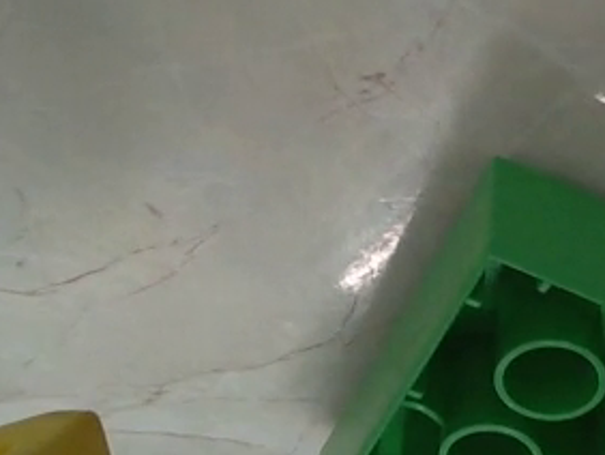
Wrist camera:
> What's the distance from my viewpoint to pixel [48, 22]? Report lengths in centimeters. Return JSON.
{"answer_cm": 10.9}
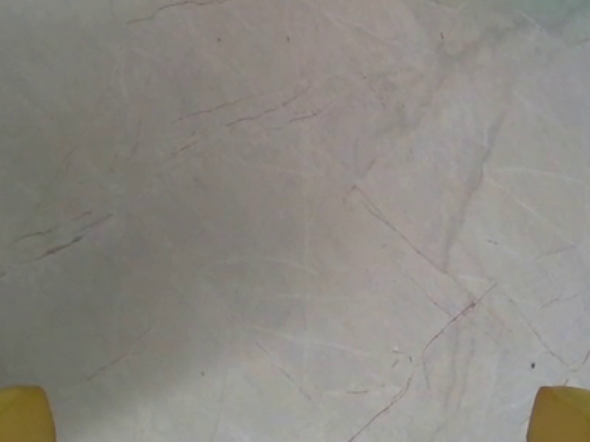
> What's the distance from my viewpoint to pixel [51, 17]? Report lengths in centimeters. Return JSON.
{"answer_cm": 12.6}
